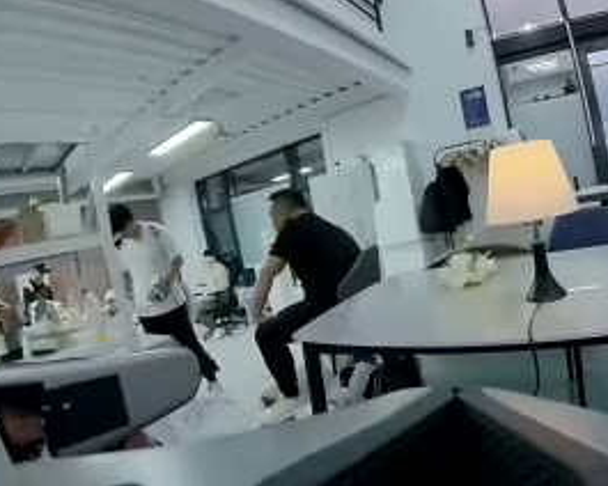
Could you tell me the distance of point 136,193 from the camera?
6.607 meters

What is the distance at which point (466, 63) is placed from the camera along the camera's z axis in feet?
10.878

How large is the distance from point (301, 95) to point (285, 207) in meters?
3.071

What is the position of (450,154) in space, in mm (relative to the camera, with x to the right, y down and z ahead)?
(1503, -953, 3385)

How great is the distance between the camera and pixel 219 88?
390.2 centimetres

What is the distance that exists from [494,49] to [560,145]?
1391mm

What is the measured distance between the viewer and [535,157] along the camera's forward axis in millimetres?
579

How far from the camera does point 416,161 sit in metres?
3.894

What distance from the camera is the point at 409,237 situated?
374.7 cm

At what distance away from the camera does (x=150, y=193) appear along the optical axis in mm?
6752

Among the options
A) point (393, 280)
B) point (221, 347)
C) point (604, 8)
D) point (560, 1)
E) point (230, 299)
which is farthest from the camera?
point (230, 299)

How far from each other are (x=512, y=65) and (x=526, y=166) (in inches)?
144.56

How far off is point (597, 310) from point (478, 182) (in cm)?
328.3

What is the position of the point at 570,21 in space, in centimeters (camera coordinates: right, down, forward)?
(267.4, -250.6, 258.0)

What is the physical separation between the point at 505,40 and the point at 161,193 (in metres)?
6.704

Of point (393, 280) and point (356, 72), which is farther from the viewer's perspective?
point (356, 72)

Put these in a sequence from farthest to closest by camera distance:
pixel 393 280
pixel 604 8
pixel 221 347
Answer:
pixel 221 347 → pixel 604 8 → pixel 393 280

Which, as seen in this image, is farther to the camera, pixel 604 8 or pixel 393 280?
pixel 604 8

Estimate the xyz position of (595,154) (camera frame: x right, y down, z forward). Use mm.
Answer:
(2965, -950, 2680)

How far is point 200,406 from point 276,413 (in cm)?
95.6

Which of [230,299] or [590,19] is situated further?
[230,299]

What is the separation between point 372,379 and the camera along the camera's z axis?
1.306 meters

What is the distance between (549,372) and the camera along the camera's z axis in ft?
4.611
